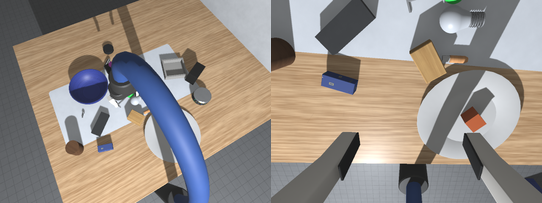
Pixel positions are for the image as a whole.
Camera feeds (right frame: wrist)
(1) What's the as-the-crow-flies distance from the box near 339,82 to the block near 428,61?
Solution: 18.2 centimetres.
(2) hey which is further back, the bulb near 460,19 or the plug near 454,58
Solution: The plug.
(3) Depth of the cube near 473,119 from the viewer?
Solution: 35.1 centimetres.
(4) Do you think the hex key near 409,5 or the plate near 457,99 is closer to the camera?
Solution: The hex key.
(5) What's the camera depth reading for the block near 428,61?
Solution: 29.9 centimetres.
